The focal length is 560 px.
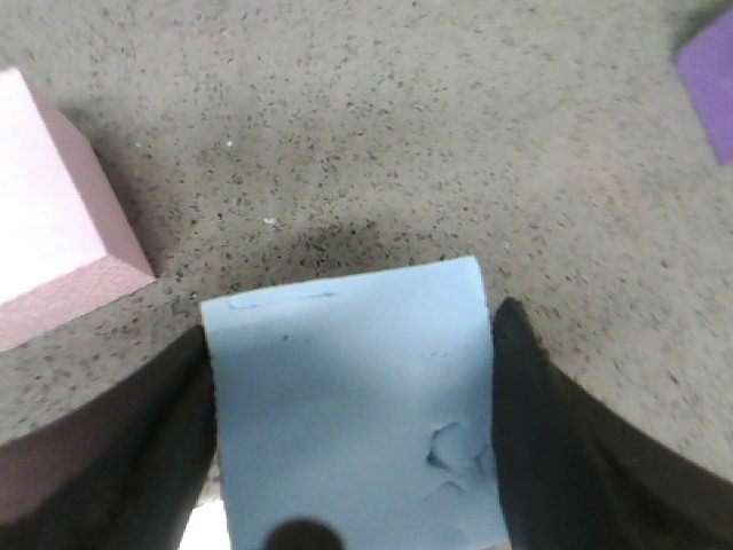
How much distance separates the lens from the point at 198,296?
8.75 inches

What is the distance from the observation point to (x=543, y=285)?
0.789ft

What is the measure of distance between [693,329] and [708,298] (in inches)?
0.62

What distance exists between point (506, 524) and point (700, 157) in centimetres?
22.0

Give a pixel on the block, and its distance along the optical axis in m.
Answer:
[354,401], 0.108 m

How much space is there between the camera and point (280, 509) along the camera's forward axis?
0.11 metres

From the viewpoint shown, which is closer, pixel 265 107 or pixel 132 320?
pixel 132 320

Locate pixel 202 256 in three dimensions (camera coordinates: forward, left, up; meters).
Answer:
(0.225, 0.066, -0.003)

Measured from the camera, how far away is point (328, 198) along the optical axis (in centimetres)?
23.5

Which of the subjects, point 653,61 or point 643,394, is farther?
point 653,61

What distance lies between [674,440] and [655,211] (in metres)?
0.10

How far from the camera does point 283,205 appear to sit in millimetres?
232

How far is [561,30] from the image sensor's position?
0.26 meters

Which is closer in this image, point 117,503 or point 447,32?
point 117,503

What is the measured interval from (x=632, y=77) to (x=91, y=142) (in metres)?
0.24

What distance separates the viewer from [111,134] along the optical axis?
22.9cm

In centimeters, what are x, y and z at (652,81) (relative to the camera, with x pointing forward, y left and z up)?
(26.2, -13.2, 7.7)

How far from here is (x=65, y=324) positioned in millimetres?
214
